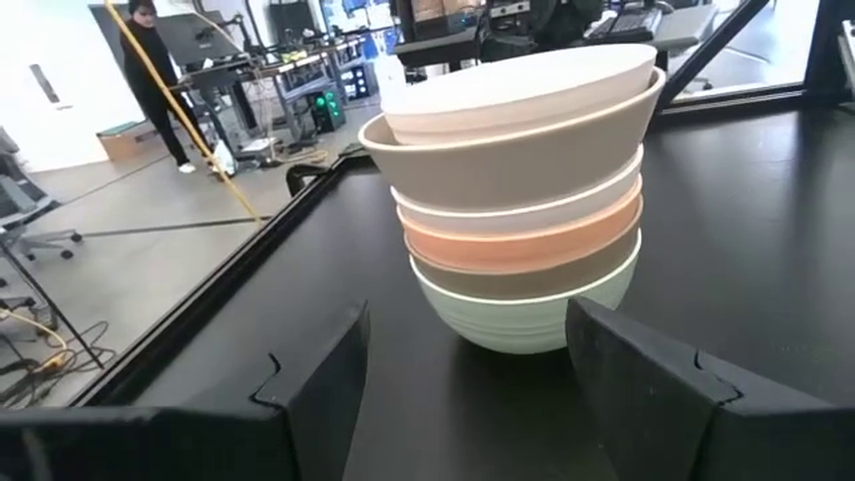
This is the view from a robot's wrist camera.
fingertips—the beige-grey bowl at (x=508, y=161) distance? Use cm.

10.1 centimetres

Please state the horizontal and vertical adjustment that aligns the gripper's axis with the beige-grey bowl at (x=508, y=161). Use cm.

right 2.4 centimetres; up 2.5 centimetres

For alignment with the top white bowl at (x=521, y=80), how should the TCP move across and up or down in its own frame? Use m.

right 0.047 metres; up 0.060 metres

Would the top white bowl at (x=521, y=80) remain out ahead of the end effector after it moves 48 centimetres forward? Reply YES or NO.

NO

